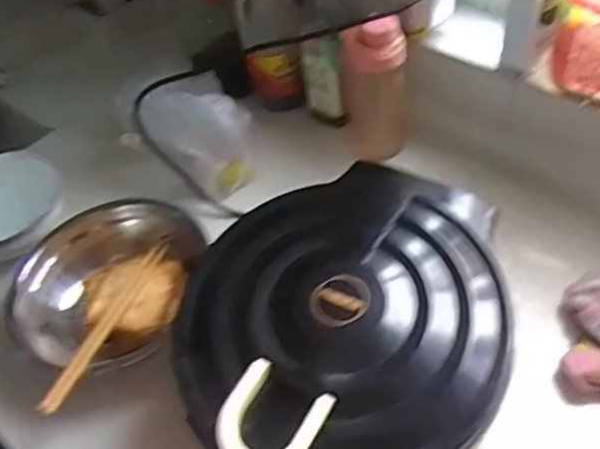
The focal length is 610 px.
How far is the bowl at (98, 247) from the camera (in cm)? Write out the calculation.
Opposite edges: (17, 269), (190, 269)
True size ≈ 19.7 cm
Apparent size = 190 - 17 = 173 px
Depth = focal length * true size / apparent size = 610 * 19.7 / 173 = 69.5 cm
